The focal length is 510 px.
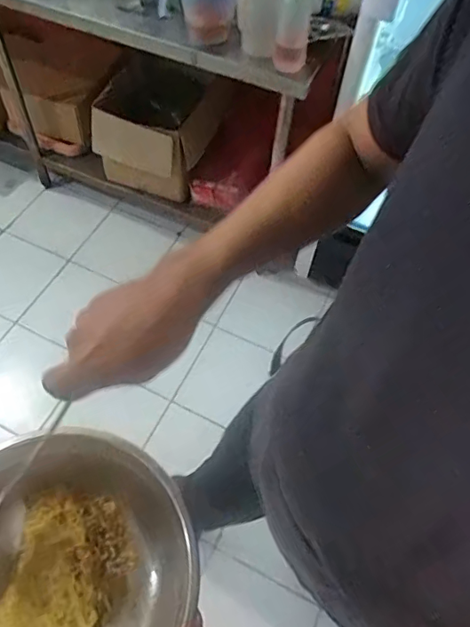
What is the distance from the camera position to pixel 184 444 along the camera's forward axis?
41.93 inches

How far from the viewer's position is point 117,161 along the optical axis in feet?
4.980

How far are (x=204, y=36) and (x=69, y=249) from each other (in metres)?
0.923

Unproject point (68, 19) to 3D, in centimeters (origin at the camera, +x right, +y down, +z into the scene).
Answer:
(-41.3, -73.3, 121.4)

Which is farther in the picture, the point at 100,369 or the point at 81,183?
the point at 81,183

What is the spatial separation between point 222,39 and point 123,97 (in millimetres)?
291

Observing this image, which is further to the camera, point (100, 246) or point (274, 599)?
point (100, 246)

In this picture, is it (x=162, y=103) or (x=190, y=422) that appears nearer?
(x=190, y=422)

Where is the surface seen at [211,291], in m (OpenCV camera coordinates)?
(-0.019, -0.017, 0.401)

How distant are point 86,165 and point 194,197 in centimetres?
44.5

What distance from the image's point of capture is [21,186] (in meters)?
2.022

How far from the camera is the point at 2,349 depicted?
1.625 metres

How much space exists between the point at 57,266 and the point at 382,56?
1.253 m

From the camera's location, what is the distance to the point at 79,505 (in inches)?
20.29

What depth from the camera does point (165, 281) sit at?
0.393 m

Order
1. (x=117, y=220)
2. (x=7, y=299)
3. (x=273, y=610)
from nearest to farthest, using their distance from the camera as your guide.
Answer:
(x=273, y=610) < (x=7, y=299) < (x=117, y=220)

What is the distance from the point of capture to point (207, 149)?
1542 millimetres

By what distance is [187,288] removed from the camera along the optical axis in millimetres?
392

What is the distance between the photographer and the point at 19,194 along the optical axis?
6.653 ft

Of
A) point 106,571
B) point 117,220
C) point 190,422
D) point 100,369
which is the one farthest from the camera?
point 117,220

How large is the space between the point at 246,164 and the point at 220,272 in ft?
4.537

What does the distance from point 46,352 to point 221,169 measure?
0.849 metres

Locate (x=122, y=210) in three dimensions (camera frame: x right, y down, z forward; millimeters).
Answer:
(-426, -388, 1887)
